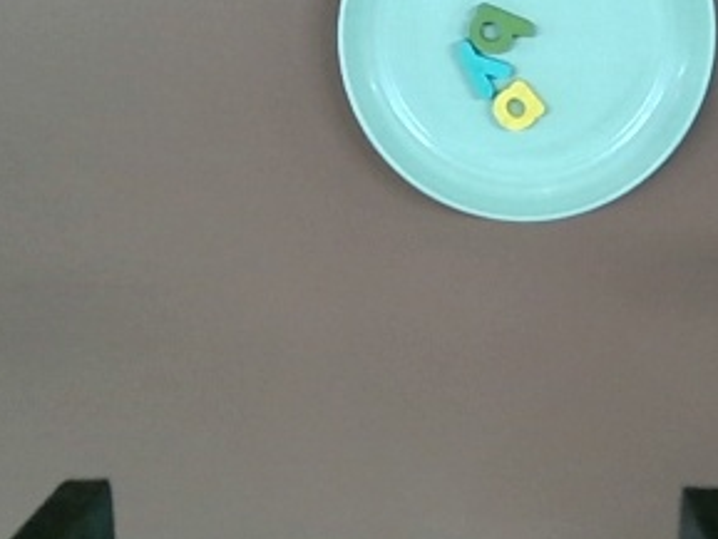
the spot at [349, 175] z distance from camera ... 55.5 centimeters
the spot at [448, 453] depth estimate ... 61.3 centimeters
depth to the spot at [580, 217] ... 54.6 centimeters
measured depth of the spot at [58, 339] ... 61.8 centimeters
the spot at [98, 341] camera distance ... 61.5 centimeters
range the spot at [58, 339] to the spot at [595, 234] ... 33.1 centimeters
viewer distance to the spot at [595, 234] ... 54.9 centimeters
